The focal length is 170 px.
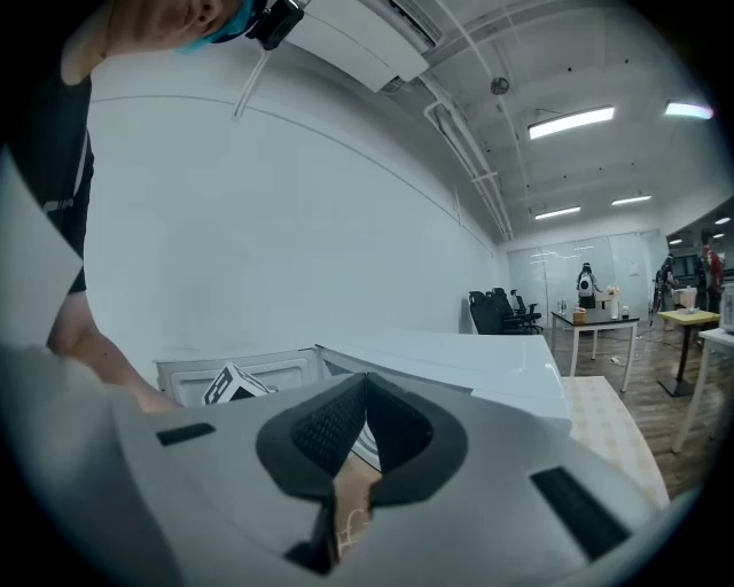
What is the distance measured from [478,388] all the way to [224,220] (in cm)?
82.4

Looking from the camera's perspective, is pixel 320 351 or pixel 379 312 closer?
pixel 320 351

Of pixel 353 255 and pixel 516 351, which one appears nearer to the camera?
pixel 516 351

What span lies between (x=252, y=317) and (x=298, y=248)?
340 mm

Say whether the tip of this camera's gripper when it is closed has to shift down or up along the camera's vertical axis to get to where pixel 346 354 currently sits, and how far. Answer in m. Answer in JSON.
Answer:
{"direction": "down", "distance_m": 0.054}

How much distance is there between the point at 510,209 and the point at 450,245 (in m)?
3.889

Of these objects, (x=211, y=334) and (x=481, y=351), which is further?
(x=211, y=334)

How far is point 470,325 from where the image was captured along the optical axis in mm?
2057

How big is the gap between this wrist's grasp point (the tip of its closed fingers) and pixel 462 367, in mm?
157

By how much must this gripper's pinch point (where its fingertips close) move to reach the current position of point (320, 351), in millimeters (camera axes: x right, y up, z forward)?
(-92, -72, 241)

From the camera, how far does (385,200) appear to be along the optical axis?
111.6cm

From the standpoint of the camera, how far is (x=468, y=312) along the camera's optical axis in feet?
6.630

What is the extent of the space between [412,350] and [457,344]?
90 mm

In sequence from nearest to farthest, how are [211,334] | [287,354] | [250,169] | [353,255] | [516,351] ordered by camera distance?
1. [516,351]
2. [287,354]
3. [211,334]
4. [250,169]
5. [353,255]

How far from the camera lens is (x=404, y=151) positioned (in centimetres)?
139.1

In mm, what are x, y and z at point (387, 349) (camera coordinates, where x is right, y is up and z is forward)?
(37, -107, 314)

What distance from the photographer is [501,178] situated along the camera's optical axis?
108.15 inches

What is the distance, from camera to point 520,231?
3.677 metres

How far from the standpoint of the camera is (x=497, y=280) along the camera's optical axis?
3.660 metres

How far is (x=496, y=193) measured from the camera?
216.7 centimetres

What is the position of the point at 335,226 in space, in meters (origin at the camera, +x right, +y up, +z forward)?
(-0.161, 0.337, 0.837)

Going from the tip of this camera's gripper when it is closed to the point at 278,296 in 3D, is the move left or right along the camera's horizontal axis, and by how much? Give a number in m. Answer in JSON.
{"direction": "left", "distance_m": 0.345}

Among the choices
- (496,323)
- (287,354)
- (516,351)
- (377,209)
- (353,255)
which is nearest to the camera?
(516,351)

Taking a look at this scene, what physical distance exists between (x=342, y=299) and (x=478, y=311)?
1.643 metres

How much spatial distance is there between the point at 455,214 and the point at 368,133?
1.529 m

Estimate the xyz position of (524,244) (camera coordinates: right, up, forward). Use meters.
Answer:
(4.303, 1.308, 3.651)

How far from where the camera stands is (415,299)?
48.70 inches
